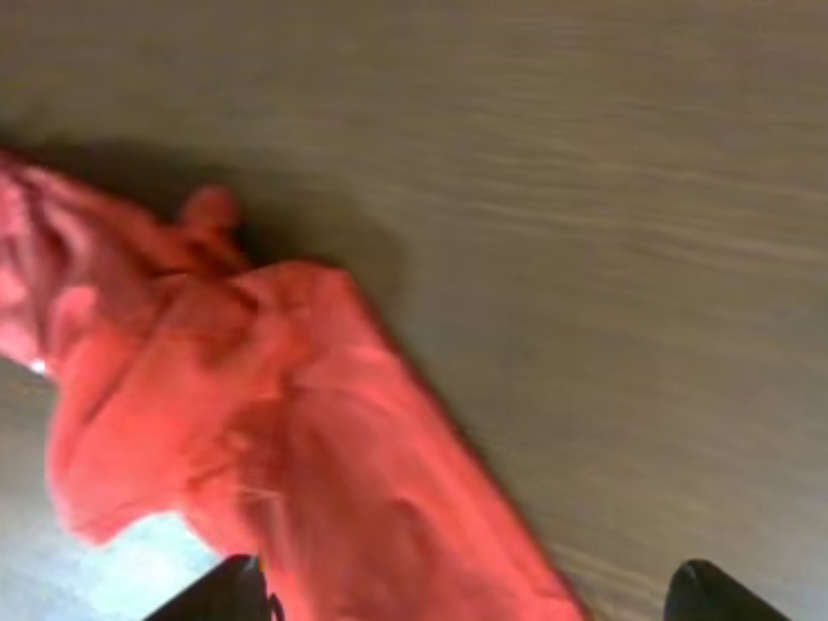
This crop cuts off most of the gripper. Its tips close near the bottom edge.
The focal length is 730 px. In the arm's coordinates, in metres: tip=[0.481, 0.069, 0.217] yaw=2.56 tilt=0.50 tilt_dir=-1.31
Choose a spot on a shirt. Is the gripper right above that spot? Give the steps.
Shirt: at (272, 444)
Going straight down, the gripper lands at: (673, 364)
Error right in the picture ≈ -0.185 m
Error up in the picture ≈ -0.048 m
Picture right, in the arm's axes = (cos(yaw), sin(yaw)) = (cos(2.56), sin(2.56)) = (-0.836, 0.549)
Picture up, in the arm's axes = (-sin(yaw), cos(yaw)) = (-0.549, -0.836)
Move = error right · picture right + error up · picture up = -0.185 · (-0.836, 0.549) + (-0.048) · (-0.549, -0.836) = (0.181, -0.061) m
Target = tip + move = (0.481, 0.069) + (0.181, -0.061) = (0.662, 0.008) m
Distance to move = √(0.181² + (-0.061)²) = 0.191 m
Lined up (within 0.02 m)? 0.191 ≥ 0.02, so no
